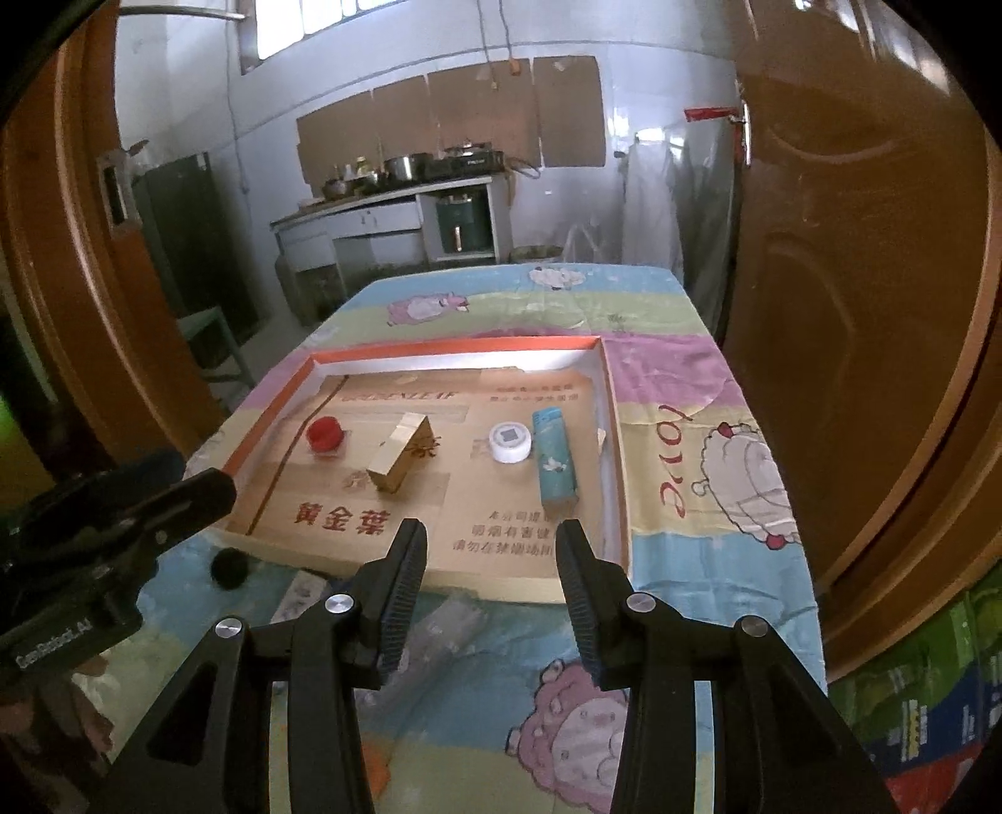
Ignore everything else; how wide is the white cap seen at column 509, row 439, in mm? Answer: Looks like 29 mm.
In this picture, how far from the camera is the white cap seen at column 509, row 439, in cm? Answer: It's 26.3 cm away.
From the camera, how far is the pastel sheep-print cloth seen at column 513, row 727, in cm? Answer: Around 14.0 cm.
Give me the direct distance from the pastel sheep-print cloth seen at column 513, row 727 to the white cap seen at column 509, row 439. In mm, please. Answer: About 180 mm, straight-line.
